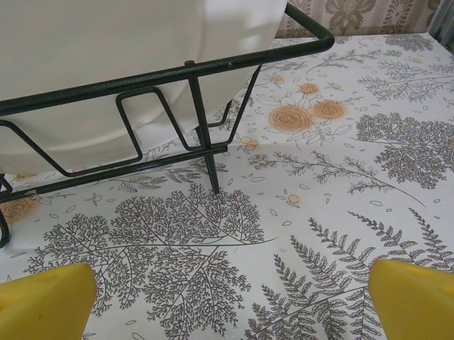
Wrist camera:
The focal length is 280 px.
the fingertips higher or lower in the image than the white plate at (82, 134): lower
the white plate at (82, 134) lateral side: left
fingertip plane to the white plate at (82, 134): 0.095 m
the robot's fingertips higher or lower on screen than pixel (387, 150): lower
